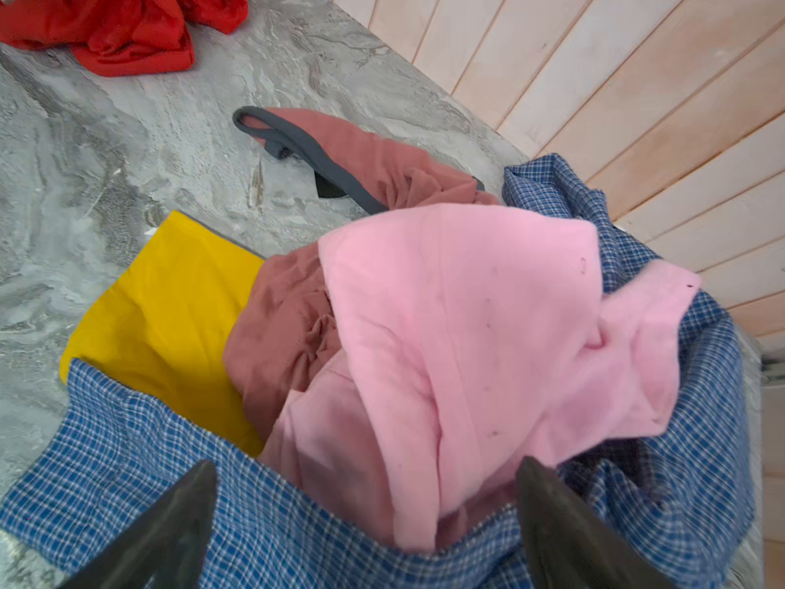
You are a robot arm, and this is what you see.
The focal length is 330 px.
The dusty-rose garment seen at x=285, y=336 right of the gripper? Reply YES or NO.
NO
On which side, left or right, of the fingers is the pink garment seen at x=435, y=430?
For alignment with the pink garment seen at x=435, y=430, the direction of travel is right.
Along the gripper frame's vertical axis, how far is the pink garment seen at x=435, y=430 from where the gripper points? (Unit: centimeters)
The up/down offset of the pink garment seen at x=435, y=430 from the tool axis, in the tool frame, is 2.3 centimeters down.
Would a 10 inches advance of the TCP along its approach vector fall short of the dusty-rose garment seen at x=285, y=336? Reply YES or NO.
NO
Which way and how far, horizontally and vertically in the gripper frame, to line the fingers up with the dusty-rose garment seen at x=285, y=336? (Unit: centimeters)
The sideways and vertical offset from the gripper's axis to the dusty-rose garment seen at x=285, y=336 is 4.9 centimeters to the left and 3.2 centimeters down.
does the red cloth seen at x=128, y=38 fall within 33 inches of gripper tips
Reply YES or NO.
YES
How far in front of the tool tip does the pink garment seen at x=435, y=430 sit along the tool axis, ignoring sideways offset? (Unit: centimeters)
The gripper's remaining advance to be level with the pink garment seen at x=435, y=430 is 3.5 centimeters.
